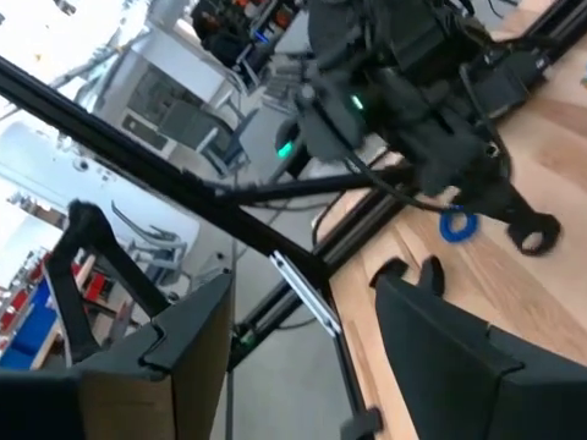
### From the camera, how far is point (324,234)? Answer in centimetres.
The camera is 73.2cm from point (324,234).

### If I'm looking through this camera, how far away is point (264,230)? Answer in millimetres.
The depth is 612mm.

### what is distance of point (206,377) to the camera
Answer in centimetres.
It's roughly 7.7cm from the lens.

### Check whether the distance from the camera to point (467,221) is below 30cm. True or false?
False.

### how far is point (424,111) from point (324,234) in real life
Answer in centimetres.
~43.2cm

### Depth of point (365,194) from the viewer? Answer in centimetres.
I'd estimate 67.8cm.

